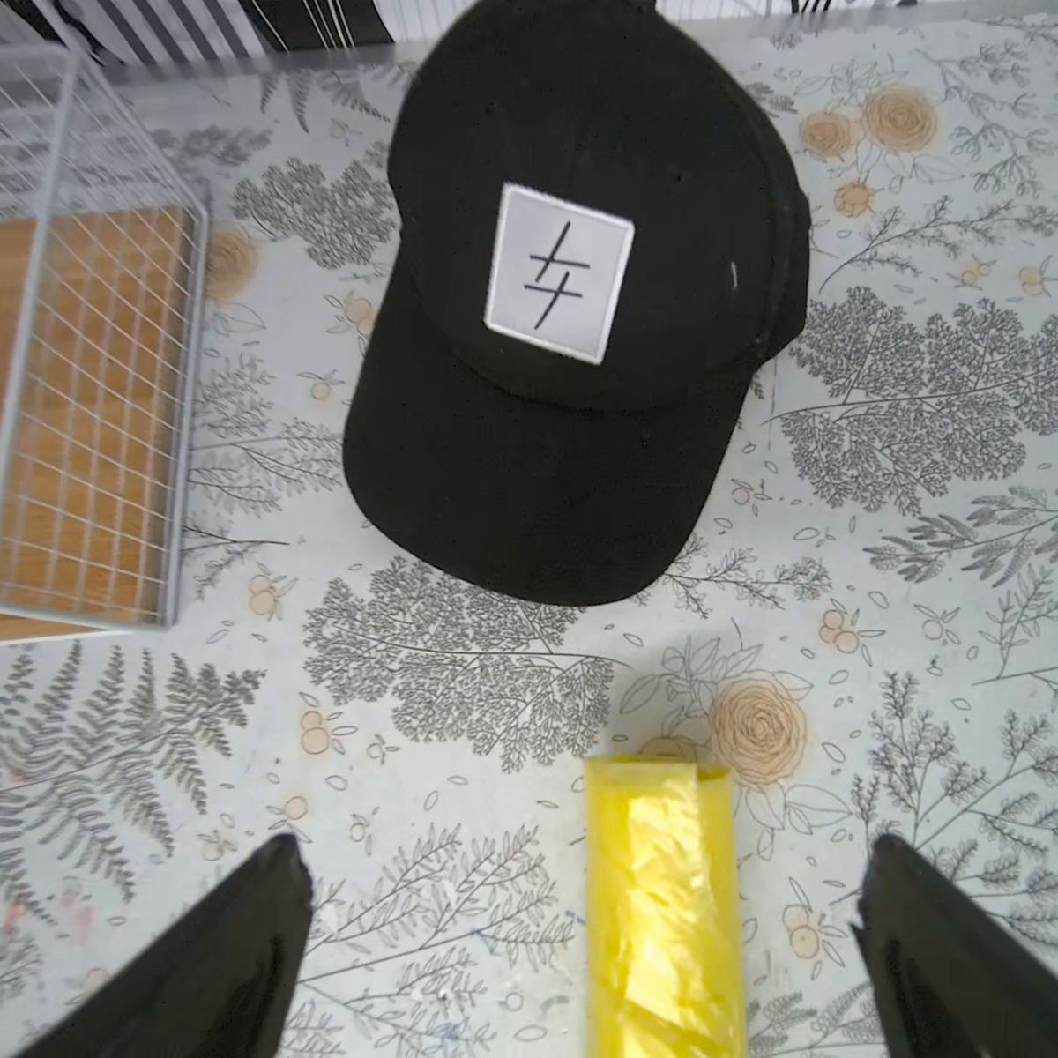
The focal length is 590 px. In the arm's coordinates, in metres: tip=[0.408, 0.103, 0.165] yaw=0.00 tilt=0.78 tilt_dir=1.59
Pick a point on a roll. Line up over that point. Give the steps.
Roll: at (660, 914)
Spot straight below the gripper: (593, 800)
Offset right in the picture ≈ 0.020 m
Offset up in the picture ≈ -0.029 m
Picture right, in the arm's axes = (cos(yaw), sin(yaw)) = (cos(0.00), sin(0.00)) = (1.000, 0.000)
Picture up, in the arm's axes = (-sin(yaw), cos(yaw)) = (0.000, 1.000)
Move = offset right × picture right + offset up × picture up = 0.020 × (1.000, 0.000) + (-0.029) × (0.000, 1.000) = (0.020, -0.029) m
Target = tip + move = (0.408, 0.103) + (0.020, -0.029) = (0.428, 0.074) m
Length of the move = √(0.020² + (-0.029)²) = 0.035 m
Already lined up (within 0.02 m)? 0.035 ≥ 0.02, so no
